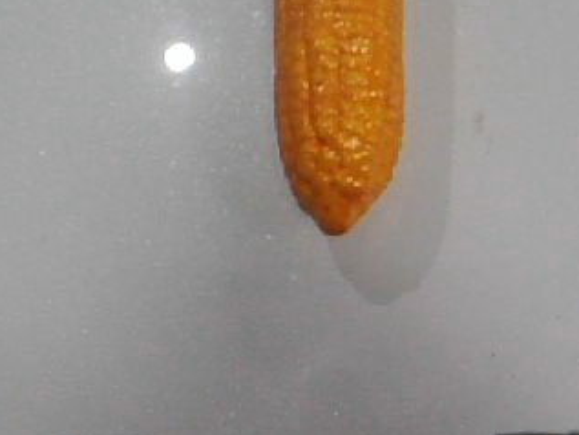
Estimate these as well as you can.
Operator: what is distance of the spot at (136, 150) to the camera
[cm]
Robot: The spot at (136, 150) lies at roughly 30.3cm from the camera.
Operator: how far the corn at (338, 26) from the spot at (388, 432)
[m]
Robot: Between the corn at (338, 26) and the spot at (388, 432), the distance is 0.117m.
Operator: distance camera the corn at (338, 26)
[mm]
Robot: Measured from the camera, the corn at (338, 26) is 256mm away.
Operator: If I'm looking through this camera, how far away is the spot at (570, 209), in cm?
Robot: The distance between the lens and the spot at (570, 209) is 27.2cm.
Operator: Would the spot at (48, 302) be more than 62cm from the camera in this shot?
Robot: nope
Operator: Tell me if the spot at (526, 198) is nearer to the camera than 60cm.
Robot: yep
